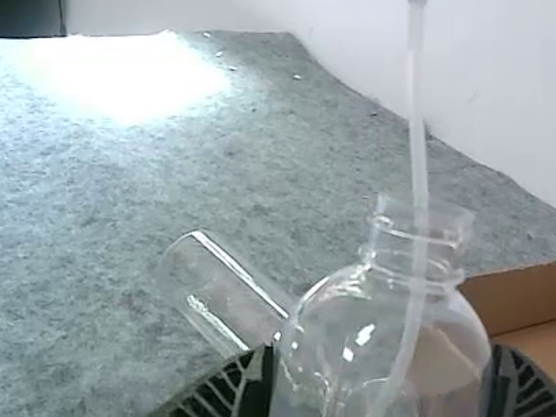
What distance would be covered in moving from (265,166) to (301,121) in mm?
110

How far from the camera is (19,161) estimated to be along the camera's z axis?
43.5 centimetres

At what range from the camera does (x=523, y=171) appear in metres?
0.54

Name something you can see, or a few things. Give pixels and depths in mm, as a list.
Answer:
- bottle (374, 360): 117 mm

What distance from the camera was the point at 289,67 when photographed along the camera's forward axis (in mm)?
715

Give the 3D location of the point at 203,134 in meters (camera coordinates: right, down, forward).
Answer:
(-0.060, -0.061, 0.521)

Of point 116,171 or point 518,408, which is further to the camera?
point 116,171

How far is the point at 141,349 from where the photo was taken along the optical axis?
0.986 feet

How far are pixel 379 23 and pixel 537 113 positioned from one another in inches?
8.22

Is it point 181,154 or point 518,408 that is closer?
point 518,408

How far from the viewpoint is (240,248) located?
0.39 meters

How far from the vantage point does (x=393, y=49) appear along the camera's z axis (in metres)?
0.64

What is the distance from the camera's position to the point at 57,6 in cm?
129.7

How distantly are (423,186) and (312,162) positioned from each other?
0.306ft

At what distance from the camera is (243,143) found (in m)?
0.52

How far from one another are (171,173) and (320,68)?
13.13 inches

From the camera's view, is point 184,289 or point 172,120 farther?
point 172,120

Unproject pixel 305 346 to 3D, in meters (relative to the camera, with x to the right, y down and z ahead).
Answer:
(0.006, 0.028, 0.124)
